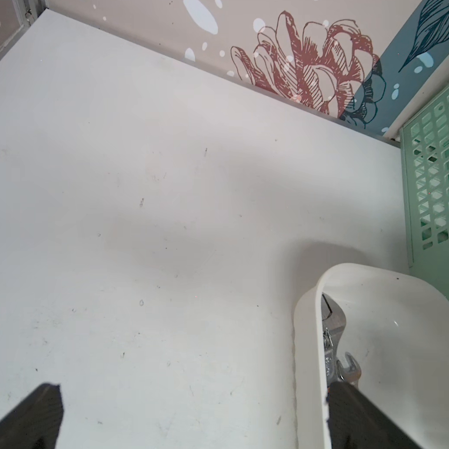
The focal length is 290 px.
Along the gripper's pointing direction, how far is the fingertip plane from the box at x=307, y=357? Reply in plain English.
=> 0.131 m ahead.
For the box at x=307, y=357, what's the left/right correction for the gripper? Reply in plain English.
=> 0.105 m to the right.
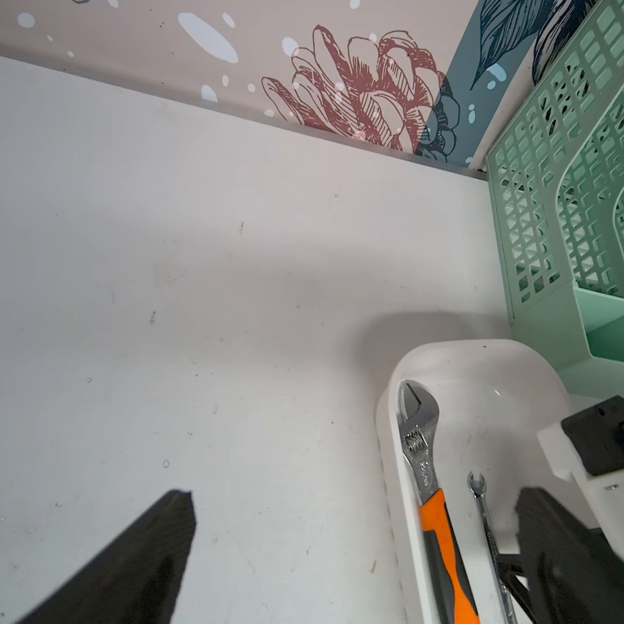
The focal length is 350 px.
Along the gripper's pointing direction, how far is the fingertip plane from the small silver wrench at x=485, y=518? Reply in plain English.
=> 0.127 m ahead.
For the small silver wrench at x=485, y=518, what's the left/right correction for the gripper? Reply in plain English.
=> 0.109 m to the right.
